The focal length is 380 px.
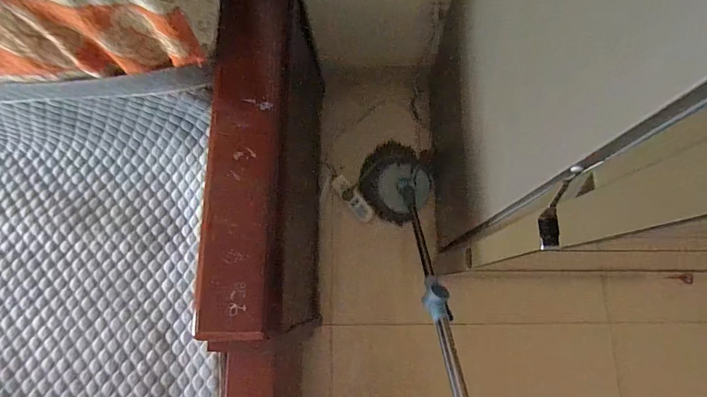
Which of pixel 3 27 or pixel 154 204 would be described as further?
pixel 154 204

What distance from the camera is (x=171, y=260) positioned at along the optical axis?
759 mm

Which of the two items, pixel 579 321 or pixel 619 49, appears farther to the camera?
pixel 579 321

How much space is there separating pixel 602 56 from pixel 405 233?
707mm

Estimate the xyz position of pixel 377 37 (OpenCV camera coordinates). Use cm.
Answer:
(7.5, -49.9, 118.6)

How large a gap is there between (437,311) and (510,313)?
0.524 m

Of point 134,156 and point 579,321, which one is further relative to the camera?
point 579,321

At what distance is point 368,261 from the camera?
1.141 metres

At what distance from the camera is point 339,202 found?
1137 mm

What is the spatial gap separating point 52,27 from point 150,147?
271mm

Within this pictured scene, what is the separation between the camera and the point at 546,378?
1.091 meters

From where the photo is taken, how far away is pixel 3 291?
0.757 meters

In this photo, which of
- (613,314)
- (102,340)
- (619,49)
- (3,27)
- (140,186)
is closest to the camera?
(619,49)

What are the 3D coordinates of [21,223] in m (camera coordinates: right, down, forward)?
(-0.679, 0.051, 0.783)

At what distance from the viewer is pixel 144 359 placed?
28.19 inches

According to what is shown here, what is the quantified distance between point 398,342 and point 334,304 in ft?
0.709

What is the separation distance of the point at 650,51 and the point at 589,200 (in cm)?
27.5

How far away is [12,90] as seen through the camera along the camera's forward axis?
26.78 inches

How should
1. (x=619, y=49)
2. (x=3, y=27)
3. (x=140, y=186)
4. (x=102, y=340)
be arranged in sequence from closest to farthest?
(x=619, y=49)
(x=3, y=27)
(x=102, y=340)
(x=140, y=186)

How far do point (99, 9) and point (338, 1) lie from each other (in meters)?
0.760

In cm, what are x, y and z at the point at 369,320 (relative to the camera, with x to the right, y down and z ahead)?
(4.8, 35.9, 112.4)

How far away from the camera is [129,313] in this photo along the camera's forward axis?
2.436 ft

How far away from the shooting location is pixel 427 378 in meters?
1.059
